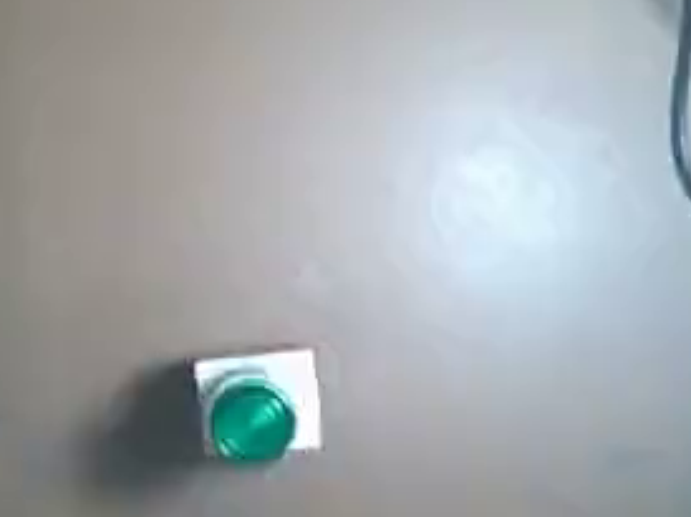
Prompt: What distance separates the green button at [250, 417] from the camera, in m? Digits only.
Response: 0.268

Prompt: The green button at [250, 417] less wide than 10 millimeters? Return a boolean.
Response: false

